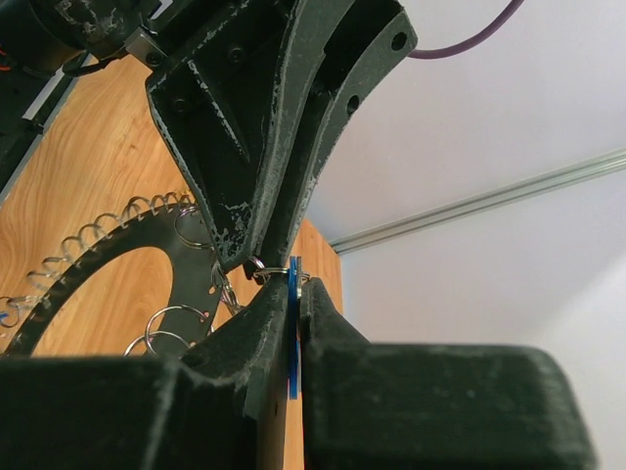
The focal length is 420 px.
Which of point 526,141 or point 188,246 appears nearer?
point 188,246

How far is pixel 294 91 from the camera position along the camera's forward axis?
14.4 centimetres

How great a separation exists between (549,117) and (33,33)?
0.829m

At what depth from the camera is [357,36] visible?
0.541ft

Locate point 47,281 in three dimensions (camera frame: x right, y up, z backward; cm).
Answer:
(-22.8, -4.0, -35.8)

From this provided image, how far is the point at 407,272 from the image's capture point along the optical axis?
0.968 metres

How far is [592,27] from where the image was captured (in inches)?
26.51

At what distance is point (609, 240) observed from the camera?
0.798m

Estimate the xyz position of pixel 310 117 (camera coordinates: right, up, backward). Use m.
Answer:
(-0.001, 0.045, -0.161)

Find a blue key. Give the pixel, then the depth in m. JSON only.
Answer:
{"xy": [293, 294], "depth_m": 0.123}

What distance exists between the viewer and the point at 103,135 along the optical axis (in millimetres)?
465

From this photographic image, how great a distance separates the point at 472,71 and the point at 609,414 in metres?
0.604

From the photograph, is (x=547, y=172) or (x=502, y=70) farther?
(x=547, y=172)

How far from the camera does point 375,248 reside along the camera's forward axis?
1.052 meters

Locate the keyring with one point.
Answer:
(179, 242)

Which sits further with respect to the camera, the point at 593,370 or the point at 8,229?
the point at 593,370

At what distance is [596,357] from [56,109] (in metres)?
0.857

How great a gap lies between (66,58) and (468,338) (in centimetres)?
77.9

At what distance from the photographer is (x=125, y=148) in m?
0.490
